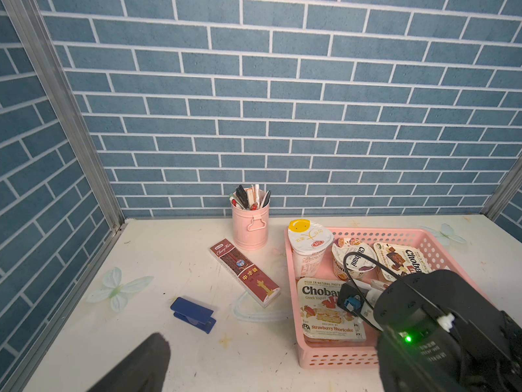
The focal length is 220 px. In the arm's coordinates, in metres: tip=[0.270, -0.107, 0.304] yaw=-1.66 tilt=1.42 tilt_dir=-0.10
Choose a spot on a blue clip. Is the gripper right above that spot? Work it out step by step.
Blue clip: at (192, 313)
Where the gripper would land: below the image
Offset right in the image ≈ -0.119 m
Offset up in the image ≈ 0.169 m
Image right, in the arm's axes = (cos(yaw), sin(yaw)) = (cos(-1.66), sin(-1.66)) = (-0.089, -0.996)
Image up, in the arm's axes = (-sin(yaw), cos(yaw)) = (0.996, -0.089)
Move = offset right · image right + offset up · image up = -0.119 · (-0.089, -0.996) + 0.169 · (0.996, -0.089) = (0.179, 0.103) m
Target = tip + move = (0.270, -0.107) + (0.179, 0.103) = (0.449, -0.004) m
Length of the move = √(0.179² + 0.103²) = 0.207 m
Lined up (within 0.02 m)? 0.207 ≥ 0.02, so no
